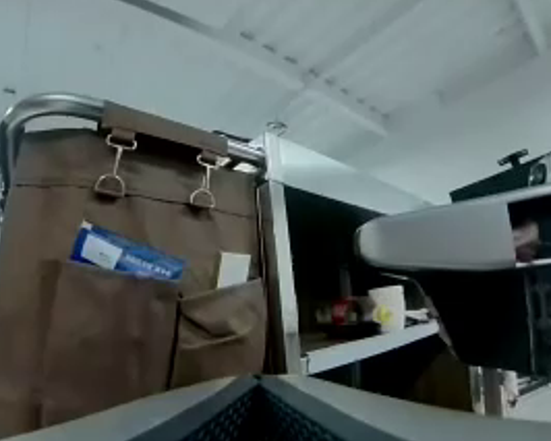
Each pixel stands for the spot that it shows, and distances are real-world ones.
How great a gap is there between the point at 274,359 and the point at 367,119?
3847mm

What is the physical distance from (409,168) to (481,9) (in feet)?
6.278

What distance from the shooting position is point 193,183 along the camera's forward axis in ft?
1.186

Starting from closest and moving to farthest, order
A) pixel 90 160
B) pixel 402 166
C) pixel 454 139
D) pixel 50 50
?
pixel 90 160 → pixel 50 50 → pixel 454 139 → pixel 402 166

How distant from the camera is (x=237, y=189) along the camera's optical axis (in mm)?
408

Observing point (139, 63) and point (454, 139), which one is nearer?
point (139, 63)

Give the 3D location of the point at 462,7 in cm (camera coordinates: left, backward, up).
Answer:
(-168.5, -223.8, 189.4)

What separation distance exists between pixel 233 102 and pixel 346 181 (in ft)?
9.658

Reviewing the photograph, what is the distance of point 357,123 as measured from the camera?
12.376 ft

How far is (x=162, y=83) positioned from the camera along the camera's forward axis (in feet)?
8.949

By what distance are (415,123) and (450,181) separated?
93.2cm

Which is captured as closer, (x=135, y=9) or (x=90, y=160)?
(x=90, y=160)

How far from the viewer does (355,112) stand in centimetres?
356.6

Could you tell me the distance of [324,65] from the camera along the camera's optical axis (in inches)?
118.68

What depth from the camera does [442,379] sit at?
2.821 feet

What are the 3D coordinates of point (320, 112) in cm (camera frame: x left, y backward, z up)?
(-52.5, -352.7, 126.1)

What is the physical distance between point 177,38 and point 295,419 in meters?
2.763

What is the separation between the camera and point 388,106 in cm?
371.1

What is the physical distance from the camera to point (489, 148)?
2.979 m

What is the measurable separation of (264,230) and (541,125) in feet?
12.023

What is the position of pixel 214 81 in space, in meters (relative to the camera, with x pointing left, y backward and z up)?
(0.585, -2.836, 1.347)

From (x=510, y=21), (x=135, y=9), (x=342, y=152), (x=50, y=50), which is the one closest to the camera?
(x=135, y=9)
